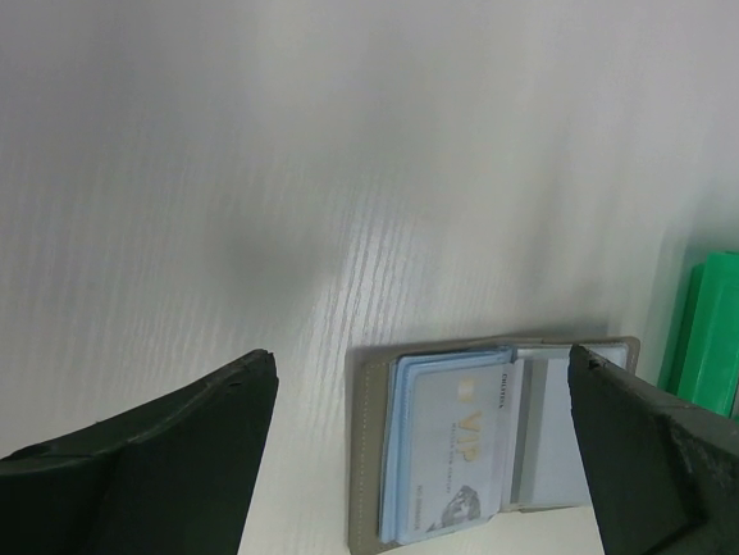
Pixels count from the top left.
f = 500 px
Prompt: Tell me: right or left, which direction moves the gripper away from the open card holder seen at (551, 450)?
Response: left

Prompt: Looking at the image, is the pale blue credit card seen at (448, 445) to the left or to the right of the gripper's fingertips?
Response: right

